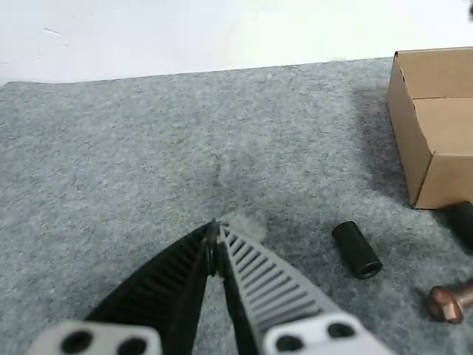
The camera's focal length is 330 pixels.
Q1. Any idea how wide the sleeve is? Answer in inches.
A1. around 0.7 inches

Q2. What is the distance between the camera and the sleeve? Answer in inches.
A2. around 8.0 inches

Q3. wondering how long the sleeve is
Answer in inches.
A3. around 1.4 inches

